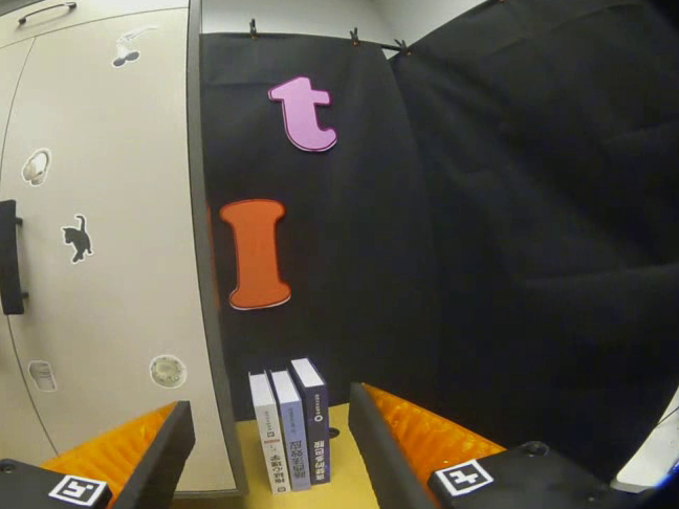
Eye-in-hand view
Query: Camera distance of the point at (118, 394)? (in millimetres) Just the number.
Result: 284
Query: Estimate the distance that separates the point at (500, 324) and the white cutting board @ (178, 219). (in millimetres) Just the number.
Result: white cutting board not found
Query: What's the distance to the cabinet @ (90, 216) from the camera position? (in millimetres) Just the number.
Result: 277
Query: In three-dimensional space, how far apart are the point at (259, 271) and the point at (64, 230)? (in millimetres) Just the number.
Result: 587
